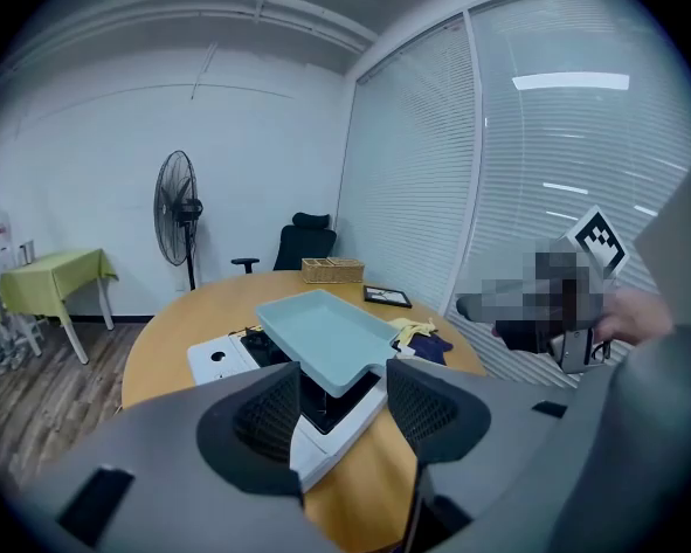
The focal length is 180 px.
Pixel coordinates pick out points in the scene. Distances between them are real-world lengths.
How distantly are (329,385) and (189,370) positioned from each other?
0.965 feet

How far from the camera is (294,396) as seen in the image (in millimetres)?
83

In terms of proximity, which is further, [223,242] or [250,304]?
[223,242]

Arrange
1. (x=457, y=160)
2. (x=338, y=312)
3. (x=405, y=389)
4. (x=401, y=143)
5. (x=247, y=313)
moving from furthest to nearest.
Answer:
(x=401, y=143)
(x=457, y=160)
(x=247, y=313)
(x=338, y=312)
(x=405, y=389)

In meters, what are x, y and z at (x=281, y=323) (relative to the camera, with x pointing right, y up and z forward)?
(-0.111, -0.081, 0.289)

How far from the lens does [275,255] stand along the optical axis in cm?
160.4

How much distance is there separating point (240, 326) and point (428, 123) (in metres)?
1.15

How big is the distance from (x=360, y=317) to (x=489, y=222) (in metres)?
0.58

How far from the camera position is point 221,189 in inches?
48.13

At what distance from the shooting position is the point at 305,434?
149mm

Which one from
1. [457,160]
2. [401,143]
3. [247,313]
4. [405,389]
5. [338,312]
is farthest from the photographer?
[401,143]

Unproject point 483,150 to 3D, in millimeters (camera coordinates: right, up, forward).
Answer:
(514, 469, 476)

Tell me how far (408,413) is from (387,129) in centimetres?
132.5

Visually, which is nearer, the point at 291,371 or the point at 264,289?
the point at 291,371

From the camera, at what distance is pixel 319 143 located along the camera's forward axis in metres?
1.35

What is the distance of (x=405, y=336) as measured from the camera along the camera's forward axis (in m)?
0.44

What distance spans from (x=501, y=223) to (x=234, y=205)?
1753mm

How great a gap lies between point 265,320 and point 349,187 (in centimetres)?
138.4

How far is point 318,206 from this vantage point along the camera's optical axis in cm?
157.5

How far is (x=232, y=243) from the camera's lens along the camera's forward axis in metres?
1.41

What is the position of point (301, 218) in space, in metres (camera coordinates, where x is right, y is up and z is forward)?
(-0.403, 0.534, 1.537)

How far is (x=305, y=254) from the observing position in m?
1.51

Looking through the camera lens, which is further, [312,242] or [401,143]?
[312,242]
